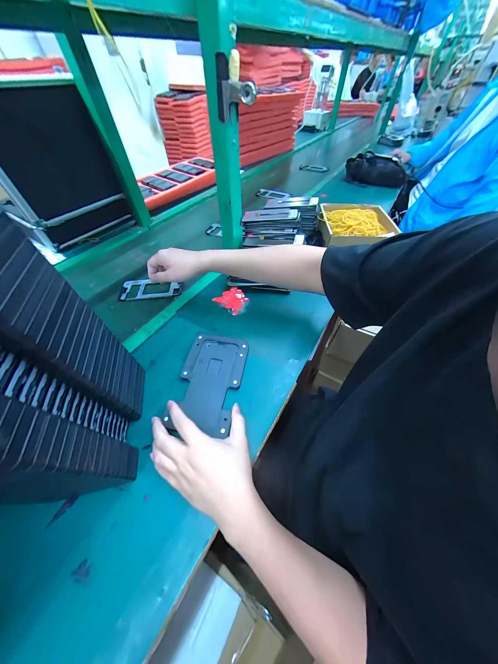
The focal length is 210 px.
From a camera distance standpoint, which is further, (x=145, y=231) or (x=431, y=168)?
(x=431, y=168)

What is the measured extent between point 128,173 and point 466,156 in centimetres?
145.7

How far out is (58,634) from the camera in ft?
0.72

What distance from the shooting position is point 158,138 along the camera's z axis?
1976mm

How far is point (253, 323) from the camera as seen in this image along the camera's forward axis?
48.5cm

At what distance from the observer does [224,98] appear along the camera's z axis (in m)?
0.36

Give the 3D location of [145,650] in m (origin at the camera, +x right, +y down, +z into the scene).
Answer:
(-0.104, 0.320, 0.211)

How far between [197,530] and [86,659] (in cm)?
13.4

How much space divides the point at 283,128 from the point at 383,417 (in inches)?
66.73

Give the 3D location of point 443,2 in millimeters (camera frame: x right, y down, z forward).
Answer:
(1095, -1860, 1181)

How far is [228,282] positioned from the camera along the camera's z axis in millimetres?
531

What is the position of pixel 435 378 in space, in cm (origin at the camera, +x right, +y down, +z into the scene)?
(18.9, 4.7, 21.2)

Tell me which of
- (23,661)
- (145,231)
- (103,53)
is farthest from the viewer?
(103,53)

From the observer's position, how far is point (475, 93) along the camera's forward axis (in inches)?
58.20

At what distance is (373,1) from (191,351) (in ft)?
4.41

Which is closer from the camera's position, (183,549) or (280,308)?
(183,549)

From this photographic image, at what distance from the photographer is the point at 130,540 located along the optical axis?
0.26 m

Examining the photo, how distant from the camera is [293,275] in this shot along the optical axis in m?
0.41

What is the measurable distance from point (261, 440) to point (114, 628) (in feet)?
0.78

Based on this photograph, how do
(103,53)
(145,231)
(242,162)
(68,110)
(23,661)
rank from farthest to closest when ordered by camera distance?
(103,53) → (242,162) → (145,231) → (68,110) → (23,661)

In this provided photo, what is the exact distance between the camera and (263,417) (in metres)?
0.35

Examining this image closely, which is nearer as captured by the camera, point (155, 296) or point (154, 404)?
point (154, 404)

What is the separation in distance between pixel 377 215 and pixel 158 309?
701 mm
